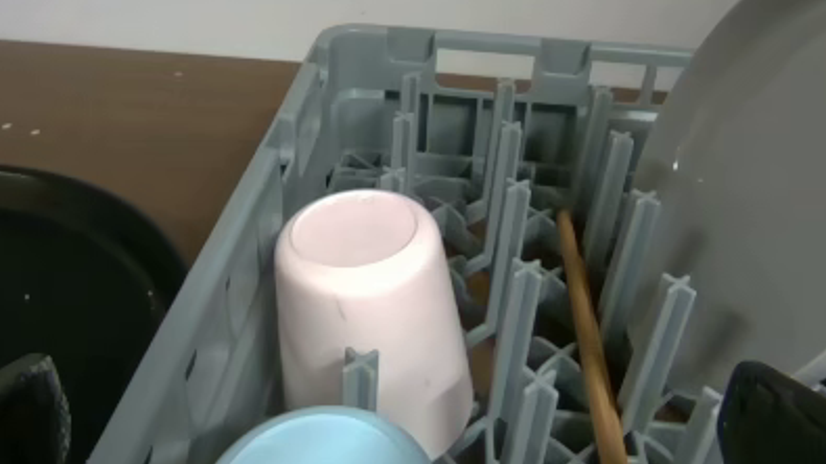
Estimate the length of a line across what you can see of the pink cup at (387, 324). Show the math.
True span ≈ 6.4 cm
Endpoints: (278, 336), (459, 317)
Span in the image = √((459 − 278)² + (336 − 317)²) = 182 px
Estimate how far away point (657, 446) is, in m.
0.269
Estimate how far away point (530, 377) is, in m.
0.241
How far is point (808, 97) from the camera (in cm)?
27.2
